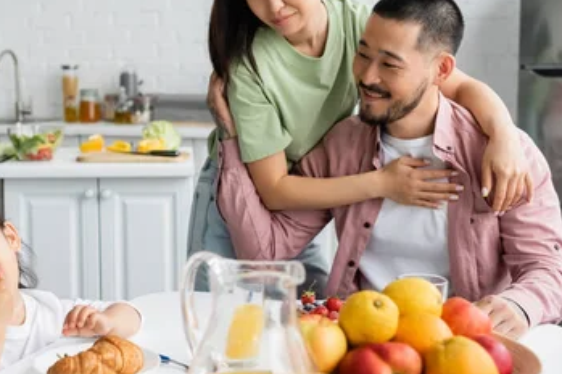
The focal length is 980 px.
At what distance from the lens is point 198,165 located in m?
4.69

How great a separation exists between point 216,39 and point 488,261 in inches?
27.9

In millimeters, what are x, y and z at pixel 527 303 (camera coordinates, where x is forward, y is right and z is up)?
(1650, 404, -192)

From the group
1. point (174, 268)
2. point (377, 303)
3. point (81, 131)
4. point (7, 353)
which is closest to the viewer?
point (377, 303)

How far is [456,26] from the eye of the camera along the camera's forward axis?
1.86m

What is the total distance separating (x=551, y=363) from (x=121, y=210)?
2050 millimetres

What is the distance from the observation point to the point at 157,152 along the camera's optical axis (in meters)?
3.41

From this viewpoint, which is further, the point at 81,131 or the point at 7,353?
the point at 81,131

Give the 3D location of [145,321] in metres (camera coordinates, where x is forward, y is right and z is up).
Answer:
(1.71, -0.24, -0.24)

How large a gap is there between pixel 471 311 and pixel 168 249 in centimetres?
226

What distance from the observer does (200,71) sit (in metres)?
5.24

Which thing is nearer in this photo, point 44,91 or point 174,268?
point 174,268

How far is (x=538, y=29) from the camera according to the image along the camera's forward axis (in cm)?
429

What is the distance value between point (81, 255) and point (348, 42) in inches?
61.8

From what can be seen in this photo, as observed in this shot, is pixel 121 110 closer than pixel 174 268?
No

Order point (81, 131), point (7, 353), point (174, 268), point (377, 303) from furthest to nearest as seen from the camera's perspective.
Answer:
point (81, 131) → point (174, 268) → point (7, 353) → point (377, 303)

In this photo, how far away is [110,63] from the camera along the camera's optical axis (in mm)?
5298

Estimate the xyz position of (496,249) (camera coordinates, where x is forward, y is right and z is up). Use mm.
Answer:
(1878, 403, -116)

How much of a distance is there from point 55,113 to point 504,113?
3.87m

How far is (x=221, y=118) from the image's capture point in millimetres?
2045

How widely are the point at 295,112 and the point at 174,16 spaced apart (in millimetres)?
3329

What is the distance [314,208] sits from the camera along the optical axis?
202cm

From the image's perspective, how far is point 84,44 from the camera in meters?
5.31
